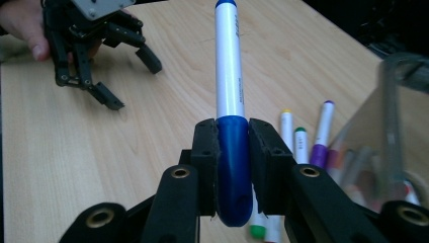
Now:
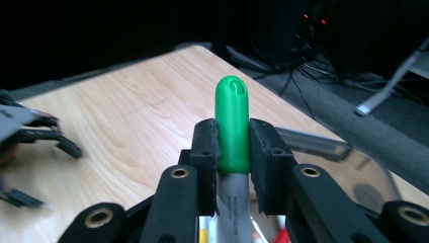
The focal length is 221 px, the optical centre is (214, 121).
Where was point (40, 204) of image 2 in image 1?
[120, 106]
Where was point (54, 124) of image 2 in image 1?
[138, 28]
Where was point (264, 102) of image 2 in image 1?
[356, 57]
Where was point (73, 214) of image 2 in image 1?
[150, 124]
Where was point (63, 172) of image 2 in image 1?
[139, 83]
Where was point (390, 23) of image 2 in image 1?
out of view
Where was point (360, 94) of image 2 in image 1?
out of view
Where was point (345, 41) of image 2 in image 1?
out of view
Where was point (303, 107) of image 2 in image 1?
hidden
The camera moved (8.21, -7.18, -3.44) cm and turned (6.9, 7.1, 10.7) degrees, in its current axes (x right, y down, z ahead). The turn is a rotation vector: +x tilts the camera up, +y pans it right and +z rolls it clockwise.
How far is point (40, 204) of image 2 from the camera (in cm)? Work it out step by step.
Same point in image 1: (120, 106)
Lens distortion: small
Without the rotation = (120, 106) rotated by (-6.9, -7.1, -10.7) degrees = (87, 154)
Parallax in y = 154 - 204 = -50 px
Pixels from centre = 154 - 121 = 33 px
Depth = (focal length × move down - pixels from centre × move ahead) / parallax = (221 × (-7.18) - 33 × (-3.44)) / (-50) = (-1586.78 - (-113.52)) / (-50) = -1473.26 / (-50) = 29.5 cm
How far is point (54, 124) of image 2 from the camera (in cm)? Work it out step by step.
Same point in image 1: (138, 28)
Lens distortion: small
Without the rotation = (138, 28) rotated by (-6.9, -7.1, -10.7) degrees = (96, 72)
Parallax in y = 72 - 124 = -52 px
Pixels from centre = 72 - 121 = -49 px
Depth = (focal length × move down - pixels from centre × move ahead) / parallax = (221 × (-7.18) - (-49) × (-3.44)) / (-52) = (-1586.78 - 168.56) / (-52) = -1755.34 / (-52) = 33.8 cm
